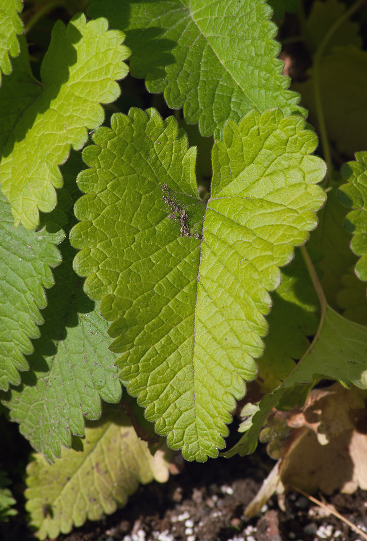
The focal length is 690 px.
Question: Estimate depth: the leaf blade with scalloped margin at pixel x=189, y=265. Use millimetres. Tell me briefly.
Answer: Estimated at 112 millimeters.

Question: Find the real distance, not the image one, between the plant stem at pixel x=314, y=280 and the point at x=136, y=311. Use millimetres. Answer in a sentence.
Answer: It's about 36 millimeters.

Question: Tell me the distance from the viewpoint to the plant stem at pixel x=314, y=280. Use millimetres. Tell me briefly.
Answer: Roughly 126 millimeters.

Question: How far away from the viewer does the point at x=69, y=390 sit in millimetres? Answer in a sentence.
Answer: It's about 124 millimeters away.

Question: What's the range from the camera to the point at x=136, y=311 in millimetres? Tell me briefly.
Answer: Depth: 109 millimeters.

Question: Find the depth of the point at x=217, y=405. Use millimetres. Answer in a sentence.
Answer: The camera is 107 millimeters from the point at x=217, y=405.

Question: How far from the point at x=200, y=428 is the leaf blade with scalloped margin at pixel x=189, y=265 in millimetres? Answer in a sentence.
Answer: I'd say 26 millimeters.

Question: how far away is the point at x=200, y=428 from the camera in this shot
Use millimetres. Tell me briefly.
Answer: 108 millimeters.

